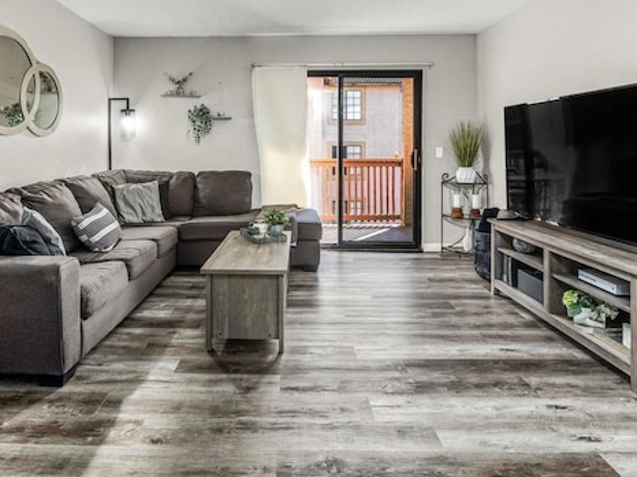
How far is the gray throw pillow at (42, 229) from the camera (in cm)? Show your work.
Opposite edges: (22, 209), (66, 252)
Real size ~ 36.4 cm
Apparent size = sqrt((66 - 22)**2 + (252 - 209)**2) = 62 px
Focal length ~ 510 px
Distance = focal length * real size / apparent size = 510 * 36.4 / 62 = 299.4 cm
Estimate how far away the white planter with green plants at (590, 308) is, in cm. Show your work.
Opposite edges: (562, 293), (617, 319)
Real size ~ 35.2 cm
Apparent size = sqrt((617 - 562)**2 + (319 - 293)**2) = 61 px
Distance = focal length * real size / apparent size = 510 * 35.2 / 61 = 294.3 cm
